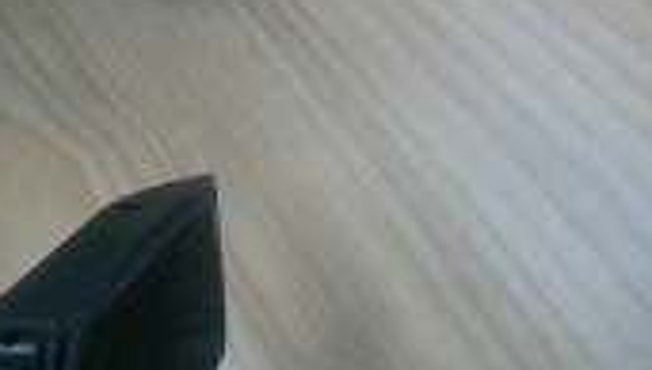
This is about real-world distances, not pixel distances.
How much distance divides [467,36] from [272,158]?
1.78 inches

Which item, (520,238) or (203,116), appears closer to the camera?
(520,238)

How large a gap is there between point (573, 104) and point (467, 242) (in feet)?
0.11

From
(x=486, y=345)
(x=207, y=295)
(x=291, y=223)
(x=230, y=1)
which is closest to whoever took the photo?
(x=207, y=295)

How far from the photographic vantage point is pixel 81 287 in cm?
7.4

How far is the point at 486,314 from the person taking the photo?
128 mm

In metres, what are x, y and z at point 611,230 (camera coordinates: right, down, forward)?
(0.047, 0.008, 0.131)

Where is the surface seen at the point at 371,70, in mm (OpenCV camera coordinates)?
(9, -22, 163)

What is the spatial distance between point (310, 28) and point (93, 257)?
103 millimetres

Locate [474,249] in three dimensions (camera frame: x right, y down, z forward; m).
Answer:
(0.025, 0.011, 0.135)

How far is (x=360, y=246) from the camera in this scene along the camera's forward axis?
14.0 cm

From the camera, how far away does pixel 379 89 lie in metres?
0.16

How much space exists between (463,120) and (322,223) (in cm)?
3.2

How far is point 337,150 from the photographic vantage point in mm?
153

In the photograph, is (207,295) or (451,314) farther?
(451,314)

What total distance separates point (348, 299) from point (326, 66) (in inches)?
2.04

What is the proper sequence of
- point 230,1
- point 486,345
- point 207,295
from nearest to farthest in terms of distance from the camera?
point 207,295, point 486,345, point 230,1

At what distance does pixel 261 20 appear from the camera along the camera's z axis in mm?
177

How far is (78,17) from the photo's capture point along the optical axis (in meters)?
0.19

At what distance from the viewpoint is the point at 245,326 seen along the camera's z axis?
0.14m

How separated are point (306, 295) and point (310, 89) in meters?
0.04

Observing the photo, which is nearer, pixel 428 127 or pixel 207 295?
pixel 207 295

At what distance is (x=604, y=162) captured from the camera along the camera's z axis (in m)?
0.14
